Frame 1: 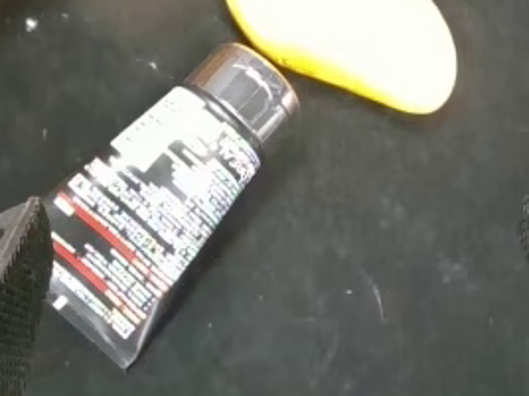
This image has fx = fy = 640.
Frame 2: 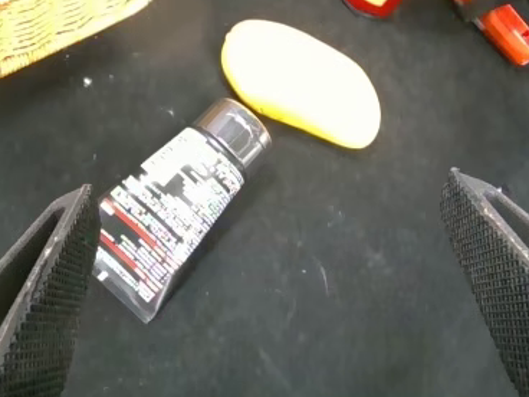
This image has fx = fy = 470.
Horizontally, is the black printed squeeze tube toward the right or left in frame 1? left
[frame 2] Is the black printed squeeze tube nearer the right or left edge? left
